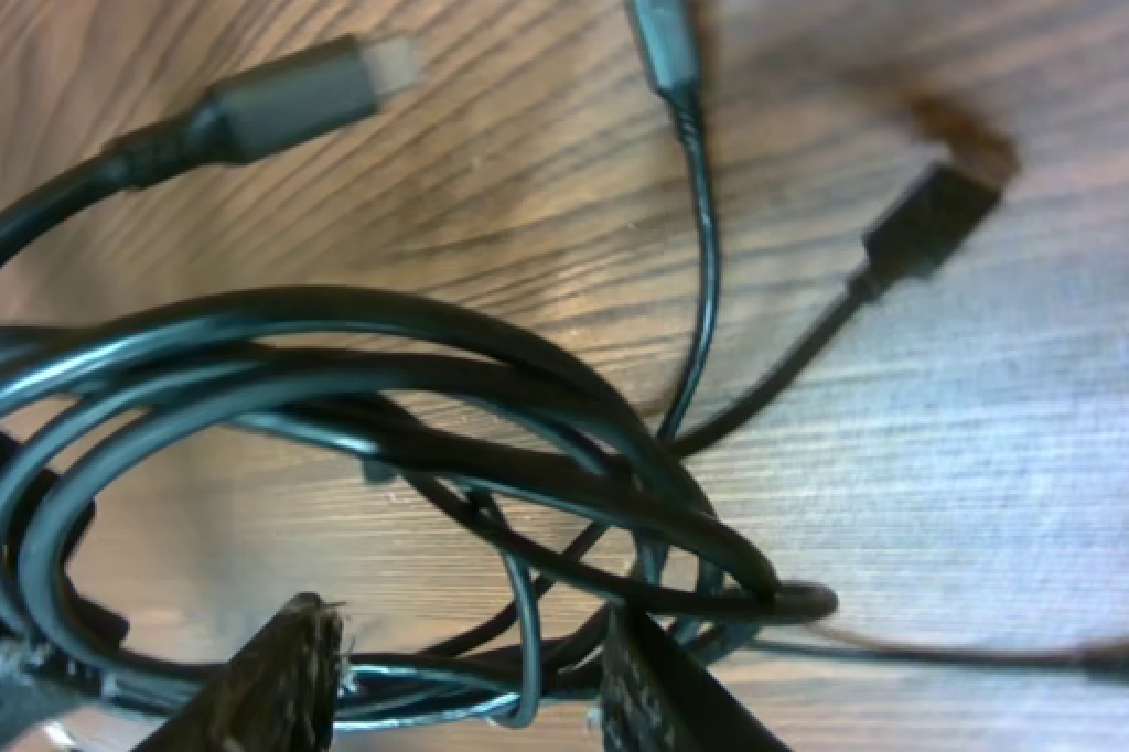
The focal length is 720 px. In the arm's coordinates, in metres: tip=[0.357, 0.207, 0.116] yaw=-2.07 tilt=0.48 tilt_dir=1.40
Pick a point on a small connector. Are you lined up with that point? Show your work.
Small connector: at (951, 201)
Going straight down, the gripper lands at: (691, 274)
Offset right in the image: about 0.052 m
Offset up in the image: about 0.028 m
Image right, in the arm's axes = (cos(yaw), sin(yaw)) = (cos(-2.07), sin(-2.07)) = (-0.479, -0.878)
Image up, in the arm's axes = (-sin(yaw), cos(yaw)) = (0.878, -0.479)
Move = offset right * image right + offset up * image up = 0.052 * (-0.479, -0.878) + 0.028 * (0.878, -0.479) = (0.000, -0.059) m
Target = tip + move = (0.357, 0.207) + (0.000, -0.059) = (0.357, 0.148) m
Distance to move = sqrt(0.000^2 + (-0.059)^2) = 0.059 m
Lined up (within 0.02 m)? 0.059 >= 0.02, so no
